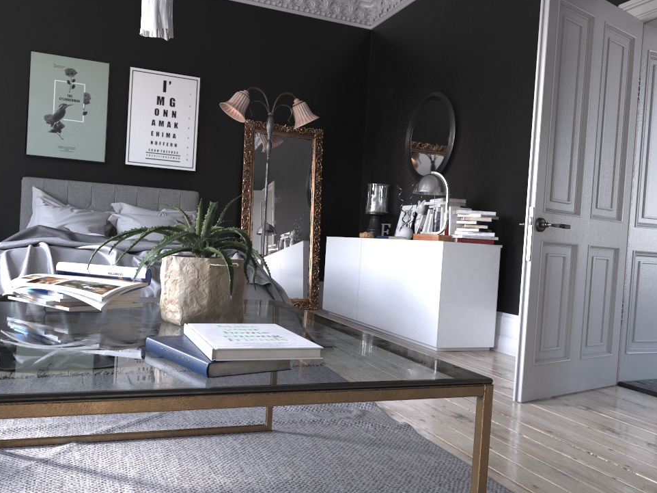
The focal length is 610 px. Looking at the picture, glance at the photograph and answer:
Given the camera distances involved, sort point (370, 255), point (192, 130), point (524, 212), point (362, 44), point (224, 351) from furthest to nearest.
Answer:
point (362, 44) > point (192, 130) > point (370, 255) > point (524, 212) > point (224, 351)

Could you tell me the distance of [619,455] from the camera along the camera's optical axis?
2.56 metres

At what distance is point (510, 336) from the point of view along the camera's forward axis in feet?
16.2

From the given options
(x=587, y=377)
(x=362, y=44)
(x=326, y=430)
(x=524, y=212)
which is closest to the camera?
(x=326, y=430)

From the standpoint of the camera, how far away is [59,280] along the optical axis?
1765 mm

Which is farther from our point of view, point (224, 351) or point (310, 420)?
point (310, 420)

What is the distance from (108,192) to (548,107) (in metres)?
4.67

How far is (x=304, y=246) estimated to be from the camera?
7.29m

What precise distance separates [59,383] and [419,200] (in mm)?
5068

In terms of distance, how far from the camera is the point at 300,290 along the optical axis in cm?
724

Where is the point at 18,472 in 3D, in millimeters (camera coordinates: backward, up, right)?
(-1963, -741, -1018)

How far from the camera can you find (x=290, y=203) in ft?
23.8

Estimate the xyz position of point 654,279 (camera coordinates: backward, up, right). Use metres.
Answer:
(-4.19, -0.23, 2.24)

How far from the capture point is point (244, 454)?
7.43 feet

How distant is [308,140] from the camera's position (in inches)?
291

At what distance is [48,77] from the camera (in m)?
6.25

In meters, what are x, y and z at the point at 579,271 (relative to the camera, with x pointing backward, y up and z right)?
(-3.63, -0.15, 1.50)

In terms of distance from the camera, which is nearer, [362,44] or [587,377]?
[587,377]

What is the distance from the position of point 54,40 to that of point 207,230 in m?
5.65

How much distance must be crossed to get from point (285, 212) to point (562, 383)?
14.0ft

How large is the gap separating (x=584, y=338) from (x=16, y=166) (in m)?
5.57

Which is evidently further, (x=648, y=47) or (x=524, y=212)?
(x=524, y=212)

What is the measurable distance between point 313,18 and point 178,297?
253 inches
